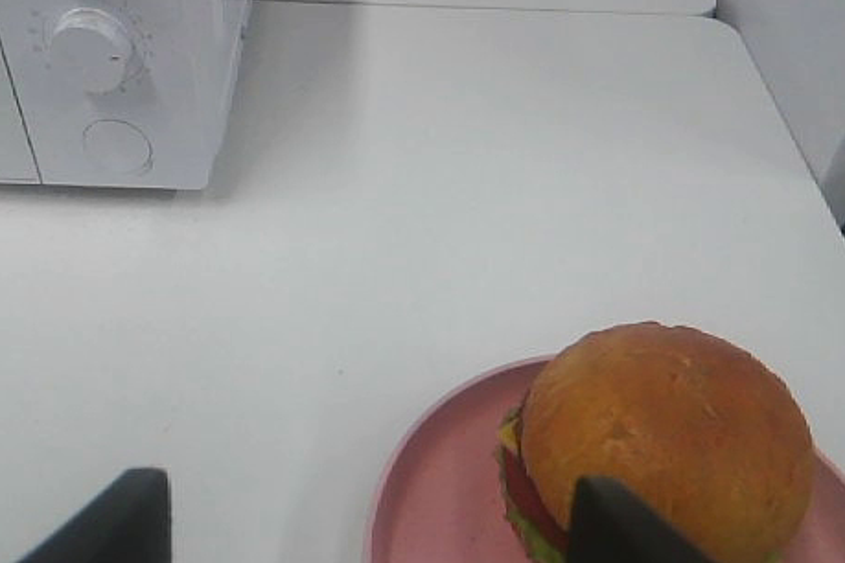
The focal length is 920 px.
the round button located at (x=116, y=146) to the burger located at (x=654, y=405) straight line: 0.318 m
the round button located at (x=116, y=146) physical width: 0.034 m
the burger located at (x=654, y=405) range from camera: 0.296 m
